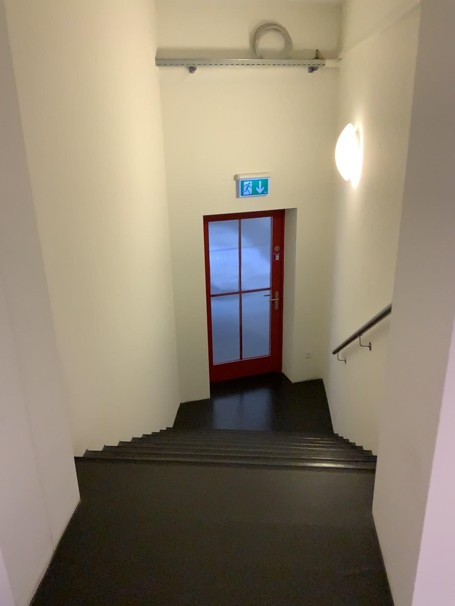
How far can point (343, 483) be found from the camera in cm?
224

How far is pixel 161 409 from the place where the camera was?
453 centimetres

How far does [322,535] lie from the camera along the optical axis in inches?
77.2

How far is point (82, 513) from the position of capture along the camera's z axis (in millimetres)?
2092

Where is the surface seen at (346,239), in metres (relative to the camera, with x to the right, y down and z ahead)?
(1.02, -0.49, 4.30)

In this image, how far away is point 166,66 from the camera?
4449 millimetres

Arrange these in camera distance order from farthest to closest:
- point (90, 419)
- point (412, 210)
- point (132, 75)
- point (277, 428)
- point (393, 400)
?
point (277, 428), point (132, 75), point (90, 419), point (393, 400), point (412, 210)

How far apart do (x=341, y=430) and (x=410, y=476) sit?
2.99m

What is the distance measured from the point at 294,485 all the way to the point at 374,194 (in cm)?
183

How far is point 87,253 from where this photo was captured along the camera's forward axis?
2744mm

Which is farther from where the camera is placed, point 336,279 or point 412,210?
point 336,279

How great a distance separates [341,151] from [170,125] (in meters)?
1.62

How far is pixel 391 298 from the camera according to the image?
2.12 m

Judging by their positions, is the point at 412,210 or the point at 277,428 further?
the point at 277,428

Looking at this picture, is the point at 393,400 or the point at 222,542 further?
the point at 222,542

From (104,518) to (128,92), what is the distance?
271 cm

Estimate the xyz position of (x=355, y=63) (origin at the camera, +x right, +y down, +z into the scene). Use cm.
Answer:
(100, -181, 392)

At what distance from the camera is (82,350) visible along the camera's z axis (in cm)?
273

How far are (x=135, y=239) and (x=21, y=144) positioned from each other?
2041 millimetres

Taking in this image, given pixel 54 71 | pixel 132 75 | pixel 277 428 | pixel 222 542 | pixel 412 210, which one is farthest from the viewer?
pixel 277 428

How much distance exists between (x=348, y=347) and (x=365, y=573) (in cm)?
230

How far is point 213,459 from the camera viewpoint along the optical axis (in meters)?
2.53

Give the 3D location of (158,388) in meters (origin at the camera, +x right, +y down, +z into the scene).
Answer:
(-0.59, 0.80, 4.38)
